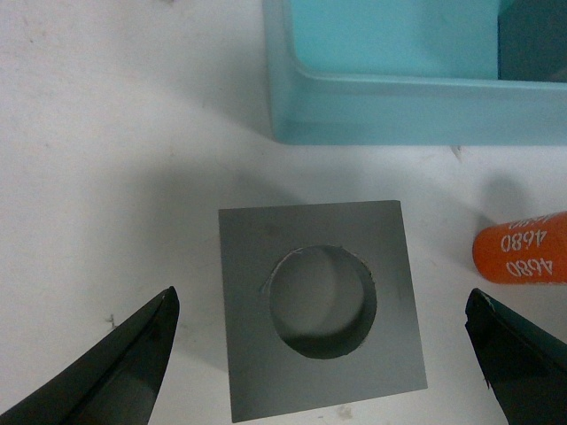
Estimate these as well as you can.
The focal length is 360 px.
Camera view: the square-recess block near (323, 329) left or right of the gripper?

right

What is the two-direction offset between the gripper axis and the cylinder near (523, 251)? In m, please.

0.144 metres to the right, 0.061 metres down

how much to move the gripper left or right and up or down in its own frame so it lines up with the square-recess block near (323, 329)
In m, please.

0.010 metres to the right, 0.060 metres down

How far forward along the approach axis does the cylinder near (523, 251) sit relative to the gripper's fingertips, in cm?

10.4 centimetres

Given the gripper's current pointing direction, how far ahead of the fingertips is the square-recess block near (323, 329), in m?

0.041 metres

